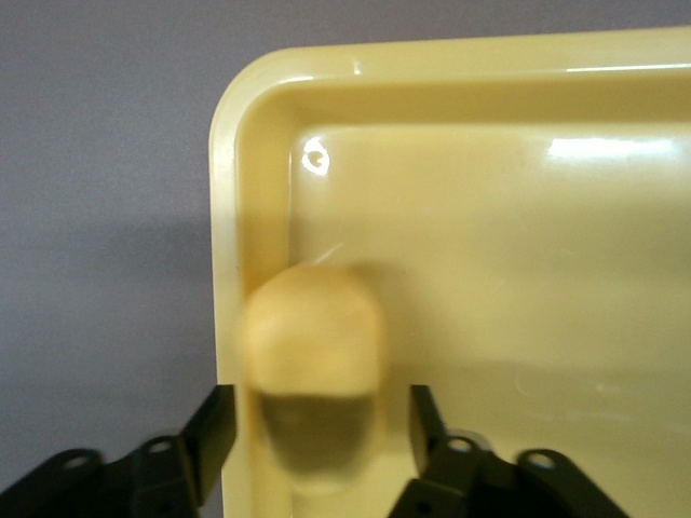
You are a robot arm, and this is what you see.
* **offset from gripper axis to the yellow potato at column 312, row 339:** Left by 0.4 centimetres and up by 3.3 centimetres
